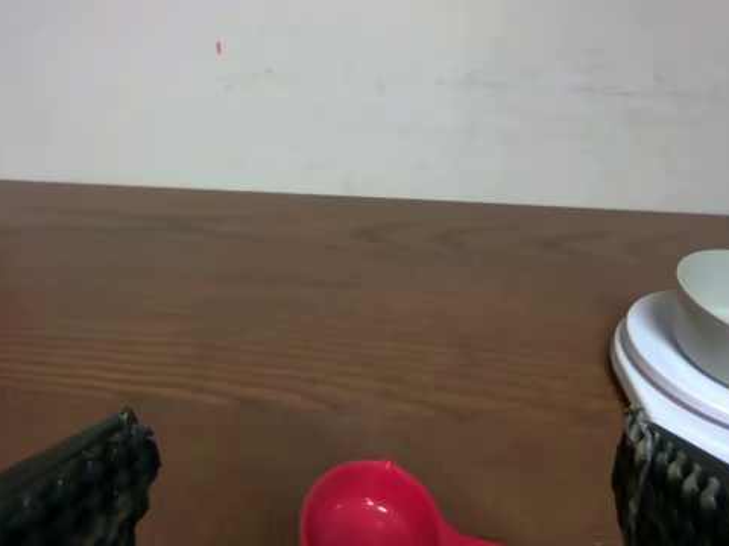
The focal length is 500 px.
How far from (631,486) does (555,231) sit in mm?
486

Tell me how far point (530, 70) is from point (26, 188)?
2.012 ft

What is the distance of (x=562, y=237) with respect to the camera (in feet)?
1.740

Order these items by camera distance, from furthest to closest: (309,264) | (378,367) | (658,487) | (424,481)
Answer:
1. (309,264)
2. (378,367)
3. (424,481)
4. (658,487)

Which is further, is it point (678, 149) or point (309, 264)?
point (678, 149)

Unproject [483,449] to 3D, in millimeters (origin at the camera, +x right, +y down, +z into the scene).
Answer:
(71, 106, 291)

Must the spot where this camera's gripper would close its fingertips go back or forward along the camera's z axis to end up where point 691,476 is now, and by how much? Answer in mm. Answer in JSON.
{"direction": "back", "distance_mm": 21}

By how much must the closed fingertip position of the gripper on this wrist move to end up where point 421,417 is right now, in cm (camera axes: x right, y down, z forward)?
(3.2, 5.8, 21.7)

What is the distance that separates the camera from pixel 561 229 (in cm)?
54.5

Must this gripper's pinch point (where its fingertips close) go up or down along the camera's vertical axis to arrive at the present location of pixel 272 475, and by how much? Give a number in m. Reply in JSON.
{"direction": "down", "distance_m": 0.079}

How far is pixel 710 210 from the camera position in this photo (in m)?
0.598

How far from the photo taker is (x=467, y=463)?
28.2 cm

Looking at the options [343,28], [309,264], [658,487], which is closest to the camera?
[658,487]

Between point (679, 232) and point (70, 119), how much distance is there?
723mm

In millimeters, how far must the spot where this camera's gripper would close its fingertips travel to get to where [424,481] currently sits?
198

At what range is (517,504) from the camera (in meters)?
0.261

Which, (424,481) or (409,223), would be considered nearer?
(424,481)

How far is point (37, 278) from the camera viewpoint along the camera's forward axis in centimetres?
44.9

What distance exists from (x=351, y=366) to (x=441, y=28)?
0.376 meters

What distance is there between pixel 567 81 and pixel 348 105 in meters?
0.246

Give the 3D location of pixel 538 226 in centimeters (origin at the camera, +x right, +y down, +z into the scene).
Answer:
(19.8, -5.3, 55.2)

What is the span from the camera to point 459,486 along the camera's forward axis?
0.270 metres

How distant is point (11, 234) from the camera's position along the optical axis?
20.44 inches

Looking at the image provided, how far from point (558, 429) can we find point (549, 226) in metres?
0.305

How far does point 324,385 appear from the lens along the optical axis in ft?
1.105

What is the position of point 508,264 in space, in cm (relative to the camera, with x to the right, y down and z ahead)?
(14.1, -0.8, 47.7)

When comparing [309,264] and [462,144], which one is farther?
[462,144]
